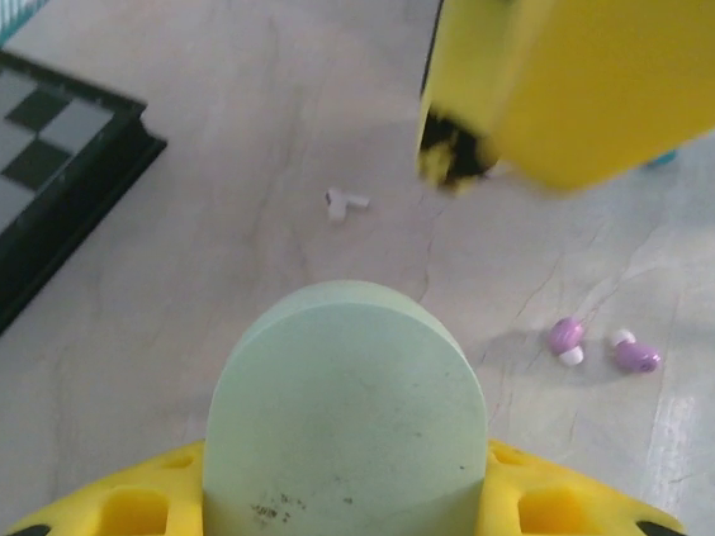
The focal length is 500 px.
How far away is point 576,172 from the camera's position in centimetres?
7.0

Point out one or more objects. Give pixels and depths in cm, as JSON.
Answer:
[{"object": "pale green charging case", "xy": [344, 421], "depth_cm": 6.6}, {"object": "white earbud", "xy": [344, 203], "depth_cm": 34.5}]

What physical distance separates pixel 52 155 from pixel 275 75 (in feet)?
0.614

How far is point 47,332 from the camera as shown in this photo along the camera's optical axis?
0.319 metres

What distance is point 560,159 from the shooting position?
0.069 m

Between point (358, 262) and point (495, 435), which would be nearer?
point (495, 435)

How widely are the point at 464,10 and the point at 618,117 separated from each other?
9.9 cm

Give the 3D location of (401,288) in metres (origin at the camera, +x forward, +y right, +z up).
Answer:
(0.319, 0.028, -0.013)

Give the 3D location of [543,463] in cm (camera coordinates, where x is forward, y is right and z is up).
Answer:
(7.6, 2.9, -3.0)

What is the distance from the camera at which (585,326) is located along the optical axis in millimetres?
299

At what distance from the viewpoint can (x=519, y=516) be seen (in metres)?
0.066

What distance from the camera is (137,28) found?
18.59 inches

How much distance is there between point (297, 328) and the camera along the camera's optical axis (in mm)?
65

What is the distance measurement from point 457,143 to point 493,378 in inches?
6.95

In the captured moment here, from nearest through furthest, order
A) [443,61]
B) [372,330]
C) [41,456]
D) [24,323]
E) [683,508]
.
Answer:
1. [372,330]
2. [443,61]
3. [683,508]
4. [41,456]
5. [24,323]

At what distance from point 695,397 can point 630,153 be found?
272 millimetres

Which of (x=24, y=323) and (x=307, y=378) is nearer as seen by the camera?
(x=307, y=378)

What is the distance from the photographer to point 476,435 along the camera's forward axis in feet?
0.224
